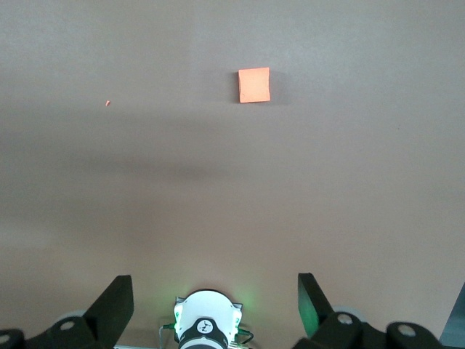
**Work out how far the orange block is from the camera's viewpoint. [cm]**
roughly 55.2 cm

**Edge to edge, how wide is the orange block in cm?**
roughly 6.0 cm

